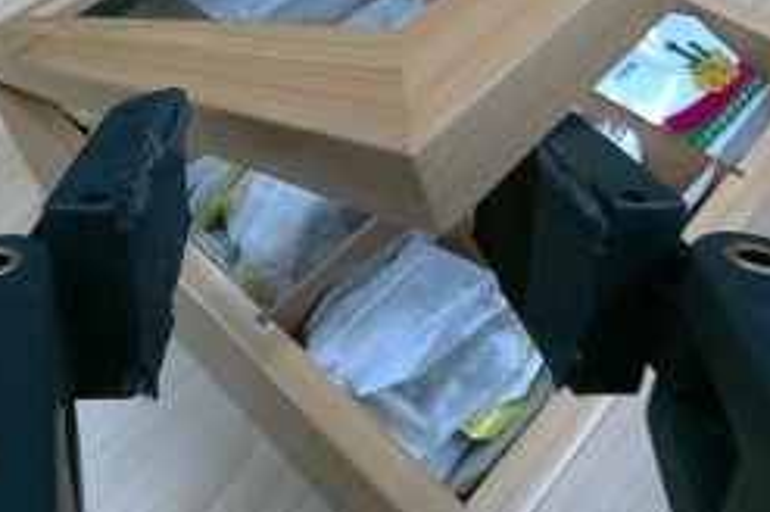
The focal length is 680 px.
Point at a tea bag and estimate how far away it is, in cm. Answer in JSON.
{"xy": [406, 307], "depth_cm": 19.4}
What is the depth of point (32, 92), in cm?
22.6
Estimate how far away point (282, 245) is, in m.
0.217
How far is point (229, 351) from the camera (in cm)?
19.7
